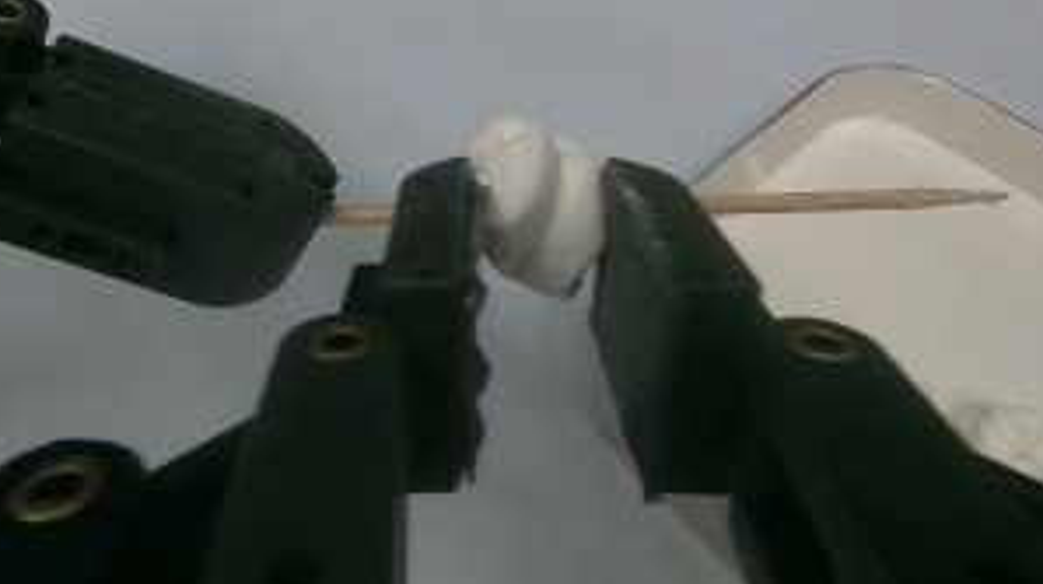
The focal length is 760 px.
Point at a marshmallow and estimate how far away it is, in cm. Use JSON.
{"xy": [537, 169], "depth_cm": 9.3}
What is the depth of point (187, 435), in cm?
20.1
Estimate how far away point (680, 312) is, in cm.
7.2
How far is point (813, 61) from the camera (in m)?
0.28
